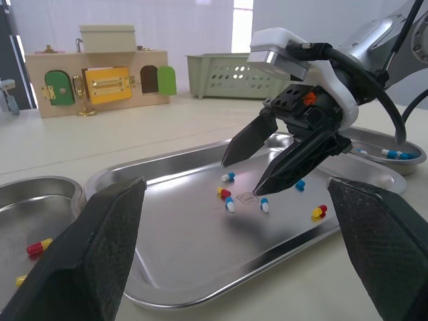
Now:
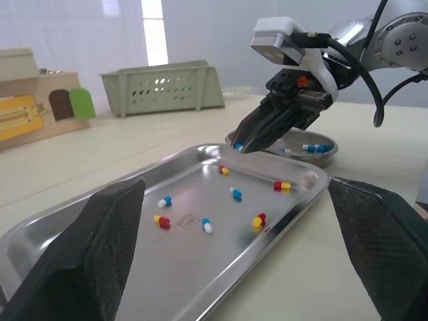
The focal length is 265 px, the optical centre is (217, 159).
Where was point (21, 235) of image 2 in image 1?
[107, 177]
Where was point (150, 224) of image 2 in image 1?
[213, 193]
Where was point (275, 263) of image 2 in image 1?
[329, 253]
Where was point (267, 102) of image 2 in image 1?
moved
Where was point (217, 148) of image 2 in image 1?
[288, 137]
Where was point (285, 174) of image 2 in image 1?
[355, 173]
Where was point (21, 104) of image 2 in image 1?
[118, 75]
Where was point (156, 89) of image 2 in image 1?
[234, 76]
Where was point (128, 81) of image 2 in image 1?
[210, 64]
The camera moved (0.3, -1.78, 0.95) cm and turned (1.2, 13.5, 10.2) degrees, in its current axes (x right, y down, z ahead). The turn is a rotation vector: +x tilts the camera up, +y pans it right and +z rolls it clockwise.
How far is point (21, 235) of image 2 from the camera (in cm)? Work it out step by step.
In image 1: (107, 177)
Lens distortion: small
Without the rotation = (107, 177) rotated by (-1.2, -13.5, -10.2) degrees = (31, 214)
Parallax in y = 214 - 235 = -21 px
Pixels from centre = 214 - 159 = 55 px
Depth = (focal length * move down - pixels from centre * move ahead) / parallax = (265 * (-1.78) - 55 * 0.95) / (-21) = (-471.7 - 52.25) / (-21) = -523.95 / (-21) = 25.0 cm
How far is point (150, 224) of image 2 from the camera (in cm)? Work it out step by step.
In image 1: (213, 193)
Lens distortion: small
Without the rotation = (213, 193) rotated by (-1.2, -13.5, -10.2) degrees = (156, 206)
Parallax in y = 206 - 224 = -18 px
Pixels from centre = 206 - 159 = 47 px
Depth = (focal length * move down - pixels from centre * move ahead) / parallax = (265 * (-1.78) - 47 * 0.95) / (-18) = (-471.7 - 44.65) / (-18) = -516.35 / (-18) = 28.7 cm
